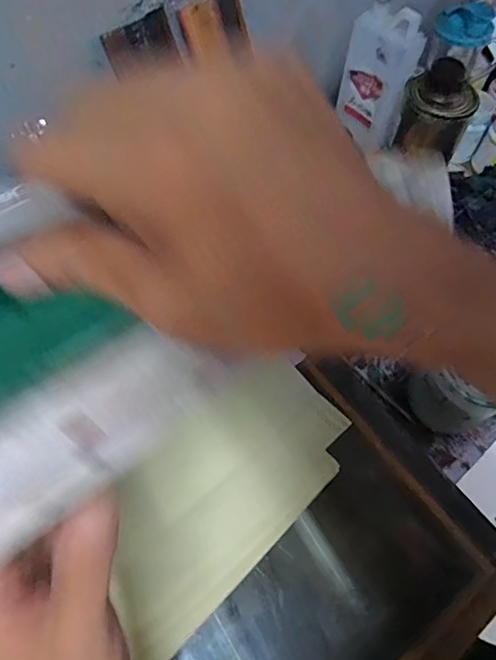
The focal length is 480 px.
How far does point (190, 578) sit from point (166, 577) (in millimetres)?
20

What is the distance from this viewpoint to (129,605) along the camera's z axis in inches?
15.41

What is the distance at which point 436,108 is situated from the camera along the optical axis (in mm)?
689

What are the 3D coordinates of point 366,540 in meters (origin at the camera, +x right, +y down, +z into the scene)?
(0.139, 0.249, 0.564)

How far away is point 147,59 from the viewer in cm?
59.1

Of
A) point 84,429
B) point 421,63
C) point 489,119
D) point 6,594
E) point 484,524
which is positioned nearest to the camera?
point 84,429

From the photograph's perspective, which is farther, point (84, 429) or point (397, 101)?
point (397, 101)

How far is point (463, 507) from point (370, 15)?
636mm

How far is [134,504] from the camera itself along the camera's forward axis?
0.410 metres

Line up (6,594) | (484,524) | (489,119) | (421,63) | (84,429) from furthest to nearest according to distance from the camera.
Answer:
(489,119)
(421,63)
(484,524)
(6,594)
(84,429)

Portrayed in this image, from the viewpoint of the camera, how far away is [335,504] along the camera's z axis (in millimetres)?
588

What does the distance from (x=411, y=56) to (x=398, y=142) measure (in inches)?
4.93

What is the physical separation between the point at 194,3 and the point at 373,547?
2.259 feet

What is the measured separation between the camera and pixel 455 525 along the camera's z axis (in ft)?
1.441

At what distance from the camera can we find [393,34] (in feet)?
2.147

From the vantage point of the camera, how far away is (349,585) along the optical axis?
1.584 ft

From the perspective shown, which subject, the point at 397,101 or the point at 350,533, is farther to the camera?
the point at 397,101

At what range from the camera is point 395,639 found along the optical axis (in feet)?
1.501

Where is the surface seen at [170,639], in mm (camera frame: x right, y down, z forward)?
(-62, 250, 388)

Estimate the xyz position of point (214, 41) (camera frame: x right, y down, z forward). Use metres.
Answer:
(-0.043, -0.367, 0.623)

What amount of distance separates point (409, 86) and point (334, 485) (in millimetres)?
562

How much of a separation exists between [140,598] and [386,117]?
0.725 metres

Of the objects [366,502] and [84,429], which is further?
[366,502]
